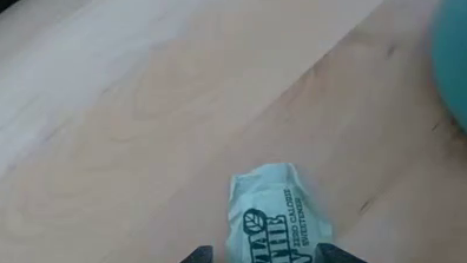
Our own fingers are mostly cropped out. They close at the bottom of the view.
I need the offset from my fingertips to the pale green Stevia packet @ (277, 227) along my own left/right, up/down and forward/back axes. Looks like 0.1 inches to the right, 0.5 inches up and 0.2 inches back.
